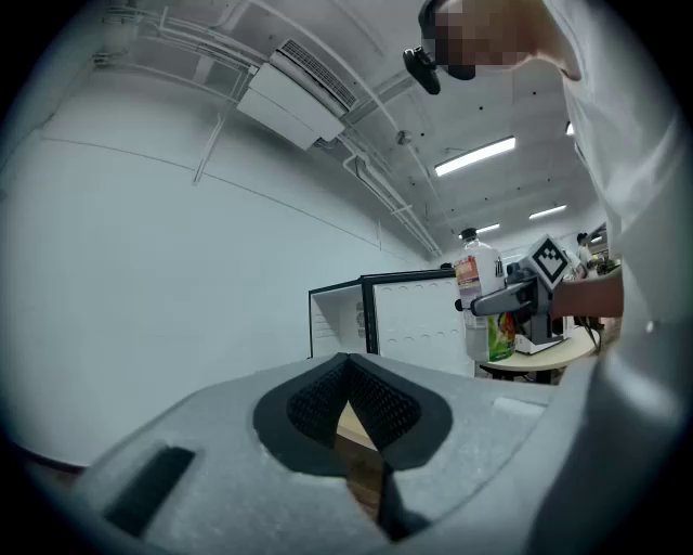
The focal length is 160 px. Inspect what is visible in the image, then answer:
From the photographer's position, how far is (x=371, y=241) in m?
2.671

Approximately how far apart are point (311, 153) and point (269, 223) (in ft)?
4.596

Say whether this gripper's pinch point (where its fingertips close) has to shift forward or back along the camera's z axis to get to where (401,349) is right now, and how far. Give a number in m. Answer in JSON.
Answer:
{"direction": "forward", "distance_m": 0.418}

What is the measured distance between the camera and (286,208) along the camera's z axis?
151.3 cm

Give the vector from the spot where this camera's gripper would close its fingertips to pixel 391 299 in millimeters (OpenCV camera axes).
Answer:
(154, 34, 459)

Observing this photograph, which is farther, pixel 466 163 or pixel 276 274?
pixel 466 163

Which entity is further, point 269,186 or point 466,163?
point 466,163

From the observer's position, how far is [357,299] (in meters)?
0.921

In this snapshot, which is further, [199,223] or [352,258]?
[352,258]

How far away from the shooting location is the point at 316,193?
1.890 metres

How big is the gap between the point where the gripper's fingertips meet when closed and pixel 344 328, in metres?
0.891

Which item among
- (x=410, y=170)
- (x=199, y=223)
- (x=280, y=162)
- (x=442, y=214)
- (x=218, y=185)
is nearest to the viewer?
(x=199, y=223)

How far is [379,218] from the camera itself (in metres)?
3.078

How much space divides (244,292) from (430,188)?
4.151 metres

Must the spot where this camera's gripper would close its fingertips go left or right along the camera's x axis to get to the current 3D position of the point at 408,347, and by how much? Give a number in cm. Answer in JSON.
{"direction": "right", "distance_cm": 21.3}

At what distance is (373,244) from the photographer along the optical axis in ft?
8.802

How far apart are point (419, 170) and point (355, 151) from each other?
78.41 inches

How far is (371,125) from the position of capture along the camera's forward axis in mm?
1982

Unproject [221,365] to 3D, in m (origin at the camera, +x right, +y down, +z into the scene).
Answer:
(-0.820, 0.596, 0.841)

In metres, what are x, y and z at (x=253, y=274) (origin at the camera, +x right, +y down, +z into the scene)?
(-0.713, -0.005, 1.169)

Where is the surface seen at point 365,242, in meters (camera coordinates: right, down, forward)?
(0.303, -0.520, 2.516)

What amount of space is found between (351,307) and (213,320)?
91.3 centimetres

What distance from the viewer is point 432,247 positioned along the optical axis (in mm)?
4601

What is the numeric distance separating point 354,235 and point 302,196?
0.924 metres

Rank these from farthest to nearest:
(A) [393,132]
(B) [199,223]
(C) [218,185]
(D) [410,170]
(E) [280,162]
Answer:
(D) [410,170] > (A) [393,132] > (E) [280,162] > (C) [218,185] > (B) [199,223]

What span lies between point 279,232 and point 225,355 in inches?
42.80

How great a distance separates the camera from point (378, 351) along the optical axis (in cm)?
52.5
